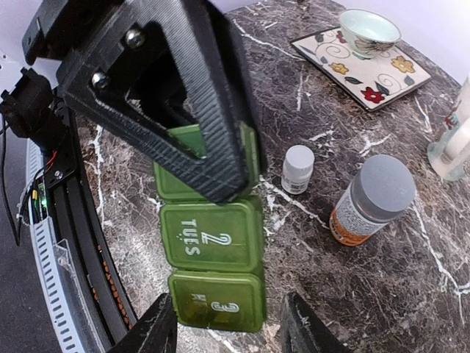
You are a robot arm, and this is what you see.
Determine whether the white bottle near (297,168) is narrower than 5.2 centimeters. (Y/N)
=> Y
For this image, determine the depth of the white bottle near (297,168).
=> roughly 24.4 centimeters
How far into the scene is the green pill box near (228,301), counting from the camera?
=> roughly 9.6 centimeters
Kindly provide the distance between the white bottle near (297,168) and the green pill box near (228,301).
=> roughly 17.4 centimeters
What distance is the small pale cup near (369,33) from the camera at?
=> roughly 37.3 centimeters
